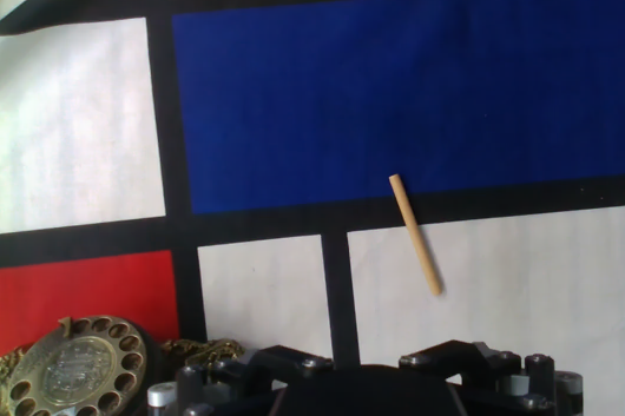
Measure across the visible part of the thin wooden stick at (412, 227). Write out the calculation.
Physical size ≈ 10.0 cm
Endpoints: (393, 176), (438, 294)
Apparent size = √((438 − 393)² + (294 − 176)²) = 126 px
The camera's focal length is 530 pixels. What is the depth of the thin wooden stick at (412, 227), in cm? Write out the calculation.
Distance from the camera = focal length × physical size ÷ apparent size = 530 × 10.0 ÷ 126 = 42.1 cm
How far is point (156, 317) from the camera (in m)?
0.417
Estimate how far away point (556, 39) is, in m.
0.428
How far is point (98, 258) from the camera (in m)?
0.416
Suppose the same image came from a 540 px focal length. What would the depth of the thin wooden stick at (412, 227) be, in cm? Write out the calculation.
Distance from the camera = focal length × physical size ÷ apparent size = 540 × 10.0 ÷ 126 = 42.9 cm
